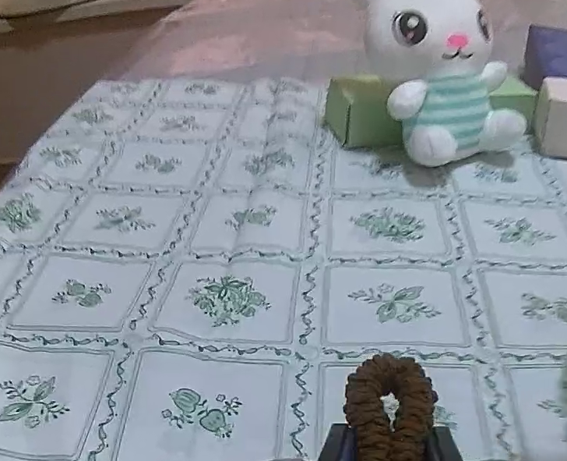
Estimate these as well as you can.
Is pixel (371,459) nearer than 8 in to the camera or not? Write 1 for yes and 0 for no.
1

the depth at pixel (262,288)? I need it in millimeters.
About 358 mm.

